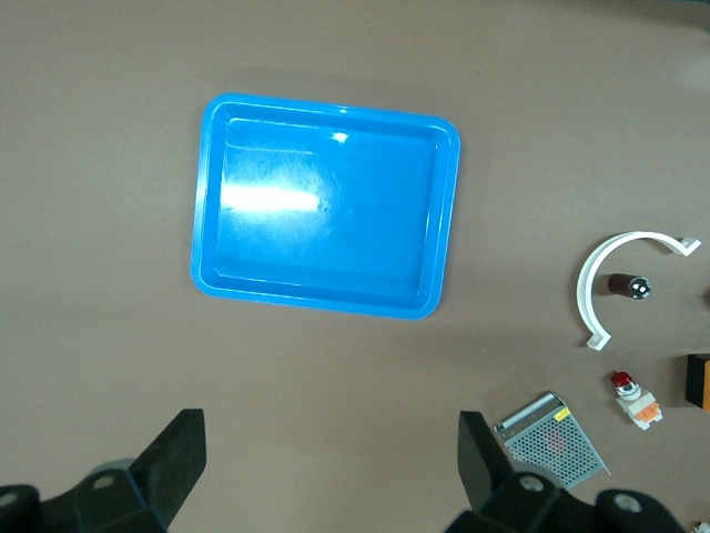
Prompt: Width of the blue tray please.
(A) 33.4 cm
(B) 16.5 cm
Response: A

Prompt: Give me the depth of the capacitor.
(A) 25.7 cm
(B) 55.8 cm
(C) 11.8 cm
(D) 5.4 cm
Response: B

